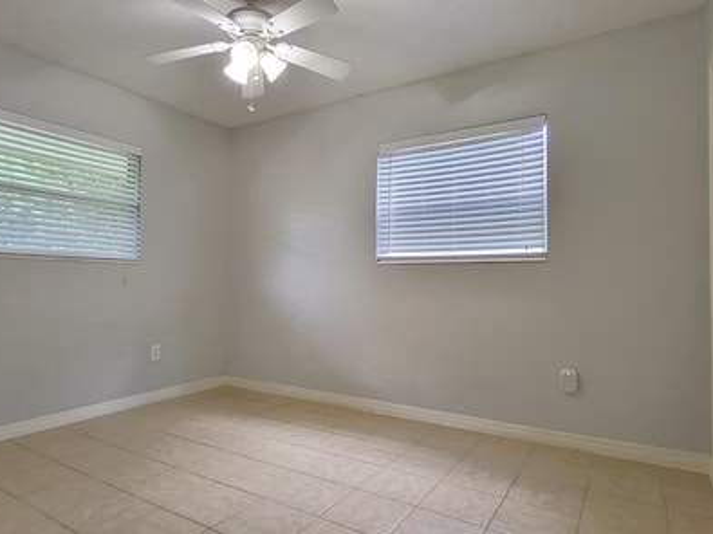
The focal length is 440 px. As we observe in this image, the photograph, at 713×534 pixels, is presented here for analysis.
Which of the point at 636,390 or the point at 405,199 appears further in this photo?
the point at 405,199

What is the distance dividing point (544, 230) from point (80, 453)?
300cm

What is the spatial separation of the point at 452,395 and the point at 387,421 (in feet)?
1.62

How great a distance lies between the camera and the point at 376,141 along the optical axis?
3347mm

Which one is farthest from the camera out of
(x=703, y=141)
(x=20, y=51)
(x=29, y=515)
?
(x=20, y=51)

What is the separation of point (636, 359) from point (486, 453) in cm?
98

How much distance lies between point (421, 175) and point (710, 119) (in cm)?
160

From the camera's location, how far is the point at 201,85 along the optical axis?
10.6 ft

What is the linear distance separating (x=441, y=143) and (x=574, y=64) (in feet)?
2.95

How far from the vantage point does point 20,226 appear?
2.75 m

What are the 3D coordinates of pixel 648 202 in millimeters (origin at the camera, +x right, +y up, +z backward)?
(1593, 349, -2424)

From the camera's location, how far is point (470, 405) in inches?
115

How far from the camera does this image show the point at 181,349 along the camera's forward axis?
373 centimetres

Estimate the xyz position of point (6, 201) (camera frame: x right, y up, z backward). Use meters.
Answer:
(-2.18, 0.41, -2.68)

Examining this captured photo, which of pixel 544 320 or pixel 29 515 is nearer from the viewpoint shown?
pixel 29 515

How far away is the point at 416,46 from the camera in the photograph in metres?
2.70

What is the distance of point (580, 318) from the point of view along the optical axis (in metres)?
2.60

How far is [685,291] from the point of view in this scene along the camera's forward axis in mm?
2331

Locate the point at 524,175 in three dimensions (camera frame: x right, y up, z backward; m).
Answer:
(1.05, 0.57, -2.78)

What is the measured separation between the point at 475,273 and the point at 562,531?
1.54 meters

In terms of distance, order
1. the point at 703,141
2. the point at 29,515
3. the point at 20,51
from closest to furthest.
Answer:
the point at 29,515 < the point at 703,141 < the point at 20,51

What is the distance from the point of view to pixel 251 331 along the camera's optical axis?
3.98 meters
